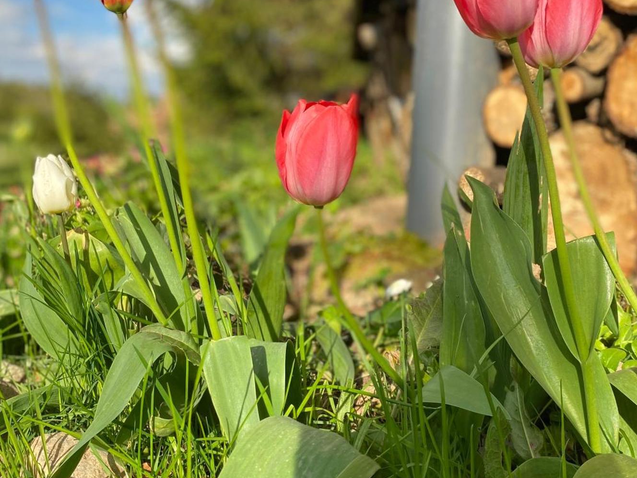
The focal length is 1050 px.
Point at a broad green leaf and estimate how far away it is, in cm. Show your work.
Location: (530, 314)
Edges: (471, 180), (609, 447)
Span in pixels = √((609 − 471)² + (447 − 180)²) = 301 px
Real span ≈ 20.3 cm
Depth = focal length × real span ÷ span in pixels = 1050 × 20.3 ÷ 301 = 70.8 cm
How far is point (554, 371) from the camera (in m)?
0.70
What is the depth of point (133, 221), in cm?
81.2
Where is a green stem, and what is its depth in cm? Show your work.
Location: (561, 248)
Edges: (515, 41), (601, 449)
Span in pixels = √((601 − 515)² + (449 − 41)²) = 417 px
Real span ≈ 26.4 cm
Depth = focal length × real span ÷ span in pixels = 1050 × 26.4 ÷ 417 = 66.5 cm
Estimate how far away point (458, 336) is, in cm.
75.0
